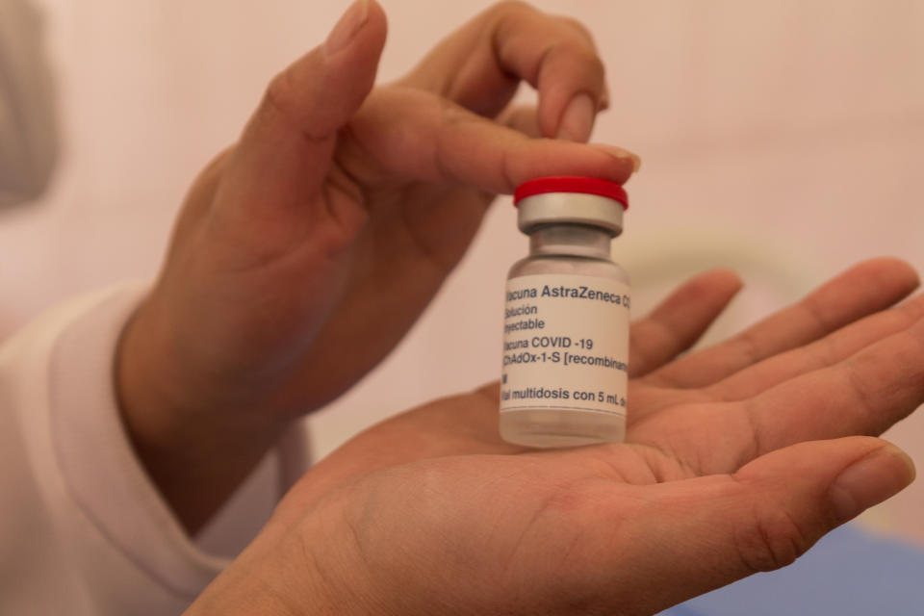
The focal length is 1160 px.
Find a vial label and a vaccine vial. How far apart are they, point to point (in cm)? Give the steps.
Vial label: at (565, 344), depth ≈ 20.5 cm
Vaccine vial: at (567, 317), depth ≈ 20.5 cm
Gap across the image ≈ 0.5 cm
Depth gap = 20.5 − 20.5 = 0.0 cm
Distance = √(gap across the image² + depth gap²) = √(0.5² + 0.0²) = 0.5 cm
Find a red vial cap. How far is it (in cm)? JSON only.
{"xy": [572, 188], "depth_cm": 21.0}
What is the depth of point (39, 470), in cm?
27.1
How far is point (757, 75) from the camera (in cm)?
31.2
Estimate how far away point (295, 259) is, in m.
0.244
